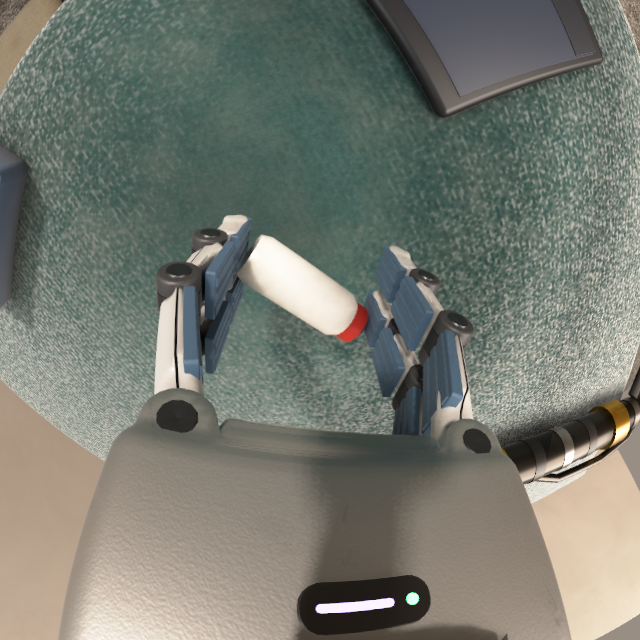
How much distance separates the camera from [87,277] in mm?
208

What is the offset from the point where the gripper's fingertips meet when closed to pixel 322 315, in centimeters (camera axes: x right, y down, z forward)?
(0.6, 1.4, 0.1)

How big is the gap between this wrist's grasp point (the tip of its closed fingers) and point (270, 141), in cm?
9.8

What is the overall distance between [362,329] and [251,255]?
2.66 inches

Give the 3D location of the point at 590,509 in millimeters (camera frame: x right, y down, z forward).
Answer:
(1590, 1114, 1059)

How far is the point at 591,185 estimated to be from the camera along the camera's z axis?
17.3 cm

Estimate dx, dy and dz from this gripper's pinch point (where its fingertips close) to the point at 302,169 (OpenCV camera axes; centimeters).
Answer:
(-0.6, -7.8, 2.8)

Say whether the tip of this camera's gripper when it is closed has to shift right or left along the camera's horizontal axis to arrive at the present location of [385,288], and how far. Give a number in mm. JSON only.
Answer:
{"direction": "right", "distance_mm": 36}

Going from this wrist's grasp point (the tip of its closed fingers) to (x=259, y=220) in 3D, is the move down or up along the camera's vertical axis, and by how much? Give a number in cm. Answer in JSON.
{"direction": "up", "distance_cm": 5.0}

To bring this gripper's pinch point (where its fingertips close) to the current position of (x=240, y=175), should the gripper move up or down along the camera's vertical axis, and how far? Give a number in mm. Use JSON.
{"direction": "up", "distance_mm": 76}

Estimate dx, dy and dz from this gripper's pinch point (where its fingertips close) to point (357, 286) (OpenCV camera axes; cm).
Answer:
(3.2, -0.9, 8.0)

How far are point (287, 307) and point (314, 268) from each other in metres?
0.023

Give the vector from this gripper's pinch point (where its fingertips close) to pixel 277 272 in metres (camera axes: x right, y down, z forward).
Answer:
(-0.015, -0.005, -0.013)

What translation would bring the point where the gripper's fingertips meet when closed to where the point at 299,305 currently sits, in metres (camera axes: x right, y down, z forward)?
(-0.005, 0.009, -0.003)

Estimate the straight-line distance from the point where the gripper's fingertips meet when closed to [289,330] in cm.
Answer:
10.7

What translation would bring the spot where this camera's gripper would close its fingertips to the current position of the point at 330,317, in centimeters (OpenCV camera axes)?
(1.0, 1.5, 0.2)

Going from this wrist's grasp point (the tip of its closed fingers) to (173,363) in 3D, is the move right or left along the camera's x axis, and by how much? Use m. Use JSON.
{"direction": "left", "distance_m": 0.028}

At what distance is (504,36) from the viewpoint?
0.108m

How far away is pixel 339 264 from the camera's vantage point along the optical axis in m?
0.217
